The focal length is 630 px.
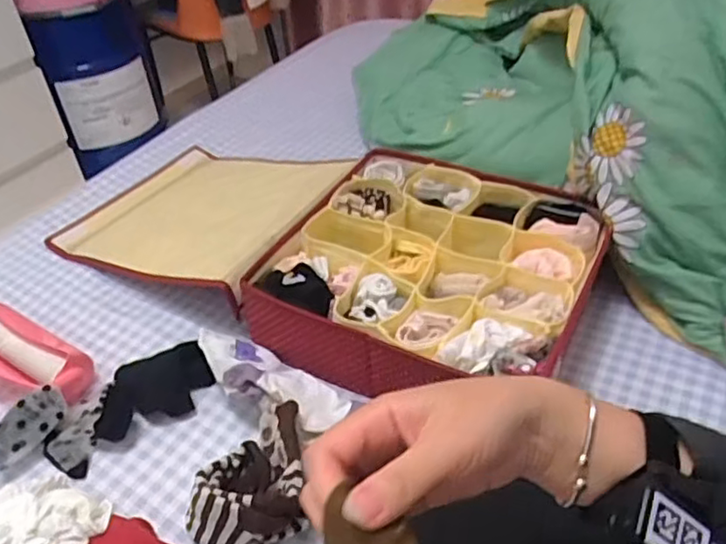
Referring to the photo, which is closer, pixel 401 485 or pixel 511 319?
pixel 401 485

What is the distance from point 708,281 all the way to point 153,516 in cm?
63.0

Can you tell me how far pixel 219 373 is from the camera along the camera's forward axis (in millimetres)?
667

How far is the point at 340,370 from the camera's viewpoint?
683 mm

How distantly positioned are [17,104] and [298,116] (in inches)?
33.37

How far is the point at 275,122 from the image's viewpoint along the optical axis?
1177 mm

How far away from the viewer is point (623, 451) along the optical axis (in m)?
0.33

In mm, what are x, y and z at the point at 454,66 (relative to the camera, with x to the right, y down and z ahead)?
(154, -347, 1061)

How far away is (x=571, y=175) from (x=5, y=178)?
4.909 ft

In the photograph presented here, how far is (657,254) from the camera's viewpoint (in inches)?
27.77

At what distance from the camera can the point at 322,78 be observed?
1296 millimetres

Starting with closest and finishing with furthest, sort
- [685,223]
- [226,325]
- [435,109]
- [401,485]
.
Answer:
[401,485], [685,223], [226,325], [435,109]

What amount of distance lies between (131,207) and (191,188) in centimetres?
9.8

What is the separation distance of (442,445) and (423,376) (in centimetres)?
31.5

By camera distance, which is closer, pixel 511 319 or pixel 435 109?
pixel 511 319

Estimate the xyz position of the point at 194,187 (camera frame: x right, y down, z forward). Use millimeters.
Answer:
(-272, -136, 1019)

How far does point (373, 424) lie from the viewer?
302 millimetres

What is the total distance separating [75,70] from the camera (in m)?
1.70

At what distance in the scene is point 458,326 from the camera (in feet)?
2.13

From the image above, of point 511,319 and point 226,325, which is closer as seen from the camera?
point 511,319

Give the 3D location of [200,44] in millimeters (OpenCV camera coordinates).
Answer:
(-521, -732, 2025)

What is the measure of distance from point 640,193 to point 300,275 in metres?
0.39

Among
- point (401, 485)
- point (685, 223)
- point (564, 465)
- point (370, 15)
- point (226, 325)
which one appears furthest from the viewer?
point (370, 15)
